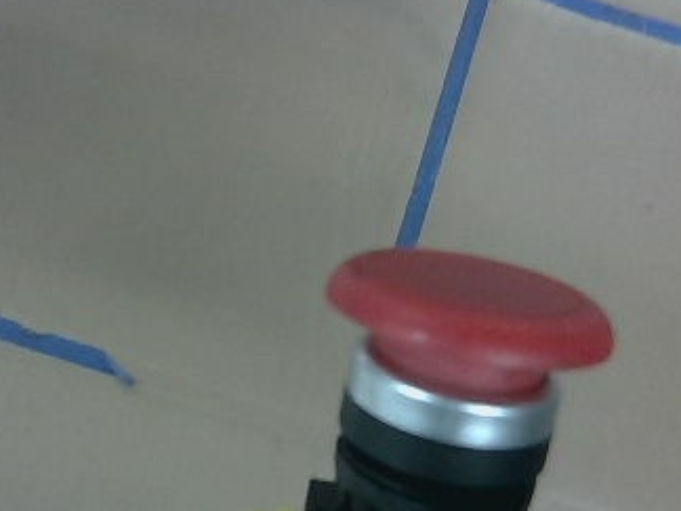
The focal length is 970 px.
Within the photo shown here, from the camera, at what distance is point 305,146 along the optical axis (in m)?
0.476

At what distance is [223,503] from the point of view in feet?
1.408

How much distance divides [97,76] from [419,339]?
0.375 metres

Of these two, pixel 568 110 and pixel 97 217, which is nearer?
pixel 97 217

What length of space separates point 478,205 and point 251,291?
0.388 feet

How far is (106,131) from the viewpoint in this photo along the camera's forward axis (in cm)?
46.8

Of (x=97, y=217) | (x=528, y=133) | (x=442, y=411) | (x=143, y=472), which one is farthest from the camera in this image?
(x=528, y=133)

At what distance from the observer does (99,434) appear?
1.416 feet

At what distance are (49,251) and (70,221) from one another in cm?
1.7

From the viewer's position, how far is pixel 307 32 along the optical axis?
0.491 metres

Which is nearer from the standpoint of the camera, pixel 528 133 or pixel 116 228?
pixel 116 228

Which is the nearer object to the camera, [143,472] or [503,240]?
[143,472]

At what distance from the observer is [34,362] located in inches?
17.19

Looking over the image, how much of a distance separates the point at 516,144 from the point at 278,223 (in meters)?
0.125

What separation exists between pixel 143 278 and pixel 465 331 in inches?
13.14

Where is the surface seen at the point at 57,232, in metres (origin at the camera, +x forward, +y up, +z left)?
(0.453, 0.011, 0.132)

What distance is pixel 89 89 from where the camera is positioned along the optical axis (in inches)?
18.61

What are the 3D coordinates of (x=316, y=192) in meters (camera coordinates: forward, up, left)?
(0.471, 0.030, 0.012)

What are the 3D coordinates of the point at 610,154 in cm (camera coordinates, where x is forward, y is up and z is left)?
(49.1, 5.0, -13.3)

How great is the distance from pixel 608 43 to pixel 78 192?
0.275 meters

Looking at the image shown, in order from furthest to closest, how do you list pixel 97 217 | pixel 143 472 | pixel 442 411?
pixel 97 217, pixel 143 472, pixel 442 411

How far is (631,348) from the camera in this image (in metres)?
0.467

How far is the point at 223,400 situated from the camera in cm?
44.1
